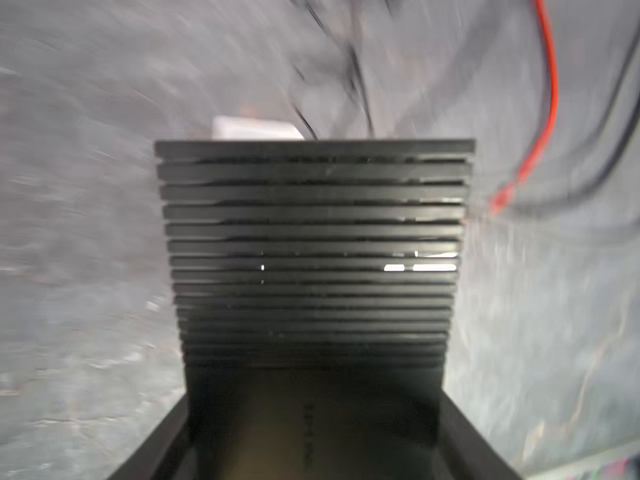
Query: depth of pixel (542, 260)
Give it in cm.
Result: 29.0
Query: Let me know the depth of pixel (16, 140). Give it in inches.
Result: 8.0
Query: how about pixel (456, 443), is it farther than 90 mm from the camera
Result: no
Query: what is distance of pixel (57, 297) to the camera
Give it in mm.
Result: 202
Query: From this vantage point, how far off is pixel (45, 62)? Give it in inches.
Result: 8.3
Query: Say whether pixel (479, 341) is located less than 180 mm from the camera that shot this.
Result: no
